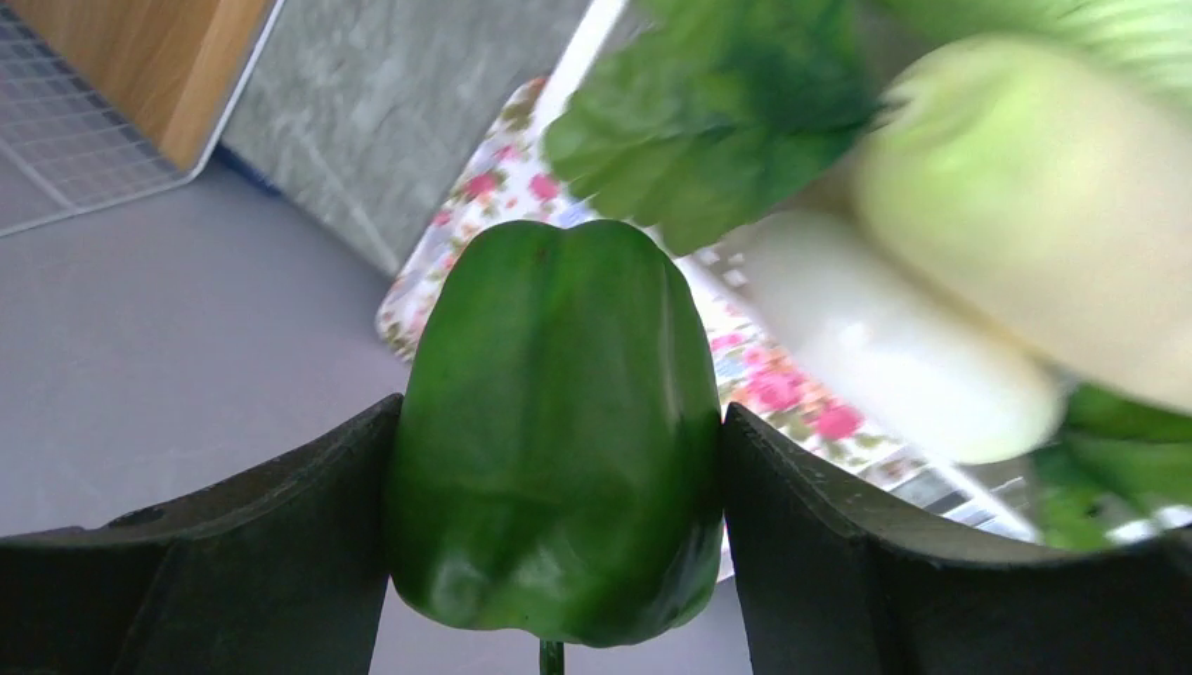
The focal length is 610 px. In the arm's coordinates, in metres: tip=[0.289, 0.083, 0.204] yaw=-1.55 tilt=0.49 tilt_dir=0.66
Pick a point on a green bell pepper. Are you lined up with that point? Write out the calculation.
Green bell pepper: at (555, 353)
Spot straight below the gripper: (569, 412)
Offset right in the image ≈ 0.008 m, ignoring height (the point only appears left of the landing spot because of the viewpoint)
Offset up in the image ≈ 0.032 m
Image right, in the arm's axes = (cos(yaw), sin(yaw)) = (cos(-1.55), sin(-1.55)) = (0.021, -1.000)
Image up, in the arm's axes = (-sin(yaw), cos(yaw)) = (1.000, 0.021)
Move = offset right * image right + offset up * image up = 0.008 * (0.021, -1.000) + 0.032 * (1.000, 0.021) = (0.032, -0.007) m
Target = tip + move = (0.289, 0.083) + (0.032, -0.007) = (0.321, 0.076) m
Distance to move = sqrt(0.032^2 + (-0.007)^2) = 0.033 m
Lined up (within 0.02 m)? 0.033 >= 0.02, so no
